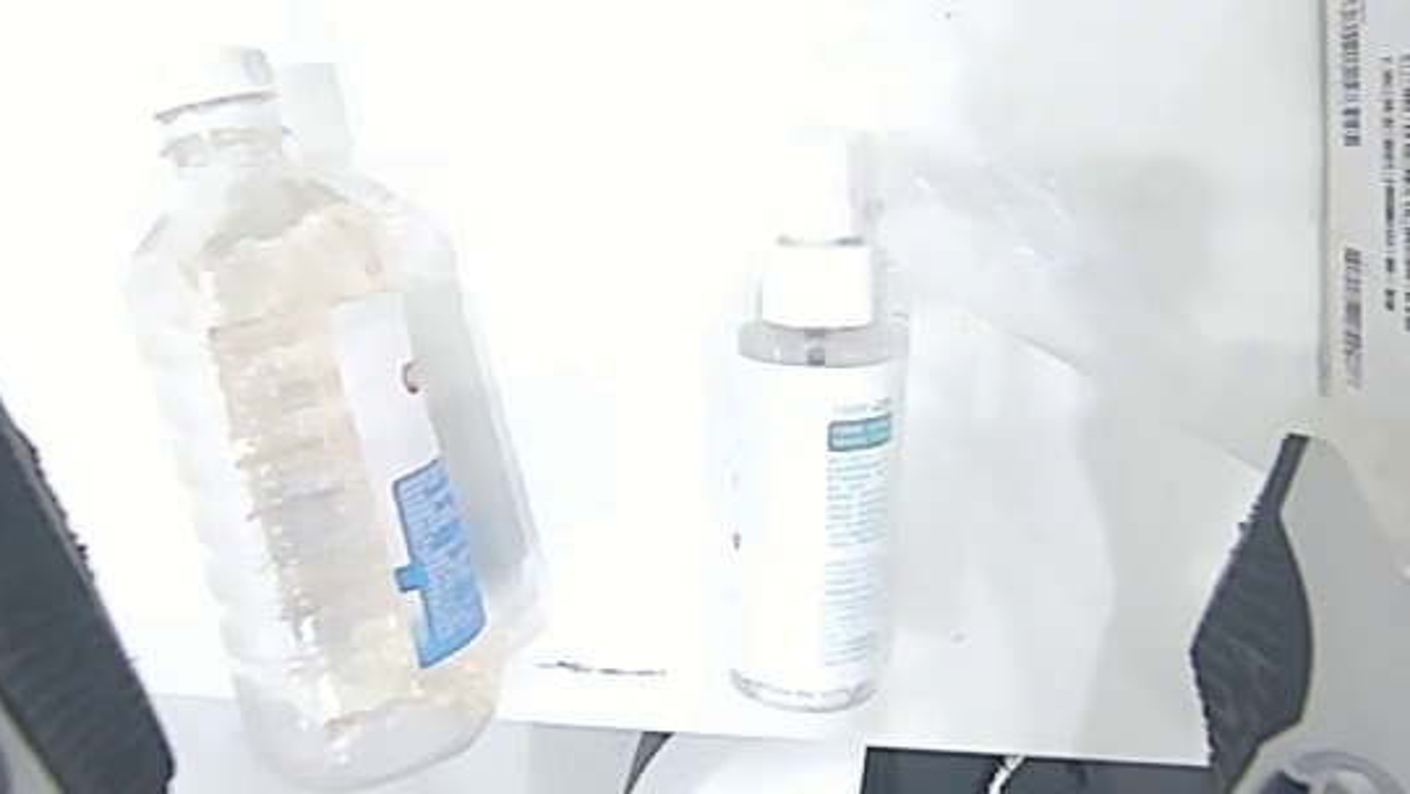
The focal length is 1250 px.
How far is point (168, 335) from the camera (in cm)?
28.6
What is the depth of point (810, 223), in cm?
30.7
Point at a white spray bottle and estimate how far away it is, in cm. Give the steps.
Location: (815, 489)
Opposite edges: (792, 711), (830, 145)
Size in the image = √((830 - 792)² + (711 - 145)²) = 567 px
Actual size ≈ 14.1 cm
Depth = focal length · actual size / size in the image = 1250 · 14.1 / 567 = 31.1 cm
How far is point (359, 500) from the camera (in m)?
0.29
